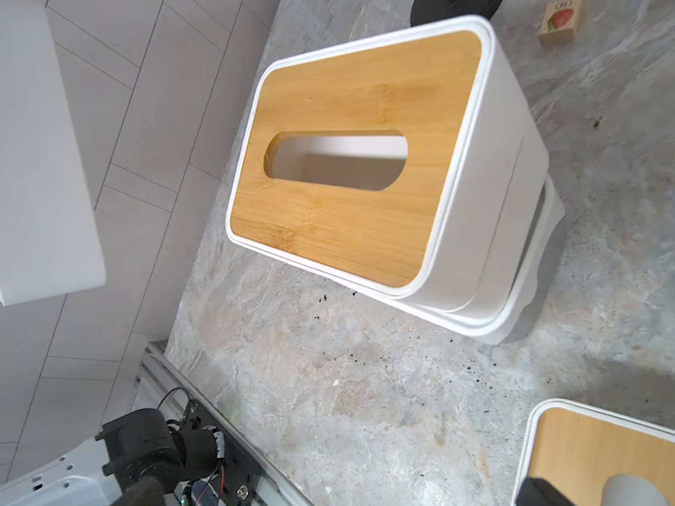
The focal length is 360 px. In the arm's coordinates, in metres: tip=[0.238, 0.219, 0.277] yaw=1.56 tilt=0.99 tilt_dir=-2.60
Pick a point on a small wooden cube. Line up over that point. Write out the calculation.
Small wooden cube: pixel (563, 17)
Spot straight below the gripper: (530, 448)
Error right in the image ≈ 0.075 m
Error up in the image ≈ 0.354 m
Image right, in the arm's axes = (cos(yaw), sin(yaw)) = (cos(1.56), sin(1.56)) = (0.011, 1.000)
Image up, in the arm's axes = (-sin(yaw), cos(yaw)) = (-1.000, 0.011)
Move = error right · image right + error up · image up = 0.075 · (0.011, 1.000) + 0.354 · (-1.000, 0.011) = (-0.353, 0.079) m
New position = tip + move = (0.238, 0.219) + (-0.353, 0.079) = (-0.115, 0.298) m
Distance to move = √((-0.353)² + 0.079²) = 0.362 m
Lined up already (within 0.02 m)? 0.362 ≥ 0.02, so no
